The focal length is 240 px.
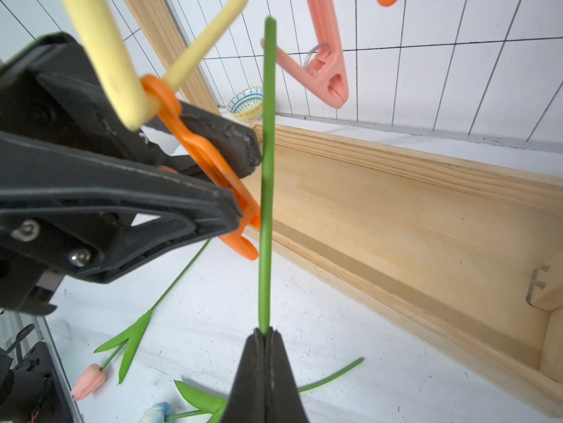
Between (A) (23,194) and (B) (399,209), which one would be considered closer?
(A) (23,194)

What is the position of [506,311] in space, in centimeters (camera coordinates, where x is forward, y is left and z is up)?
(29.3, -25.7, -10.6)

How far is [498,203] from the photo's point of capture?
36.1 centimetres

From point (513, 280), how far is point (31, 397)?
2.352ft

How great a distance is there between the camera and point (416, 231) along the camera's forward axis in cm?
37.1

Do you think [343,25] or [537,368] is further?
[343,25]

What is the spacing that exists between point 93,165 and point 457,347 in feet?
1.105

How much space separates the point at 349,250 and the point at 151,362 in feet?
1.182

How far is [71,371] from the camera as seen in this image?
1.284 ft

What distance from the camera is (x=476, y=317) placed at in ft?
0.971

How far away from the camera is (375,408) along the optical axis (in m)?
0.276

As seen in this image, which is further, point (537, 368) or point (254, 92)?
point (254, 92)

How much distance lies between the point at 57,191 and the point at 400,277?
37.1 centimetres

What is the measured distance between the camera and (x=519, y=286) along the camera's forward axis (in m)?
0.303

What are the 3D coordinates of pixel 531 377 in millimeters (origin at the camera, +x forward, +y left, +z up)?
(225, -218, -135)

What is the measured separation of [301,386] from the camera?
0.304m

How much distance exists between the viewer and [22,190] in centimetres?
5.7
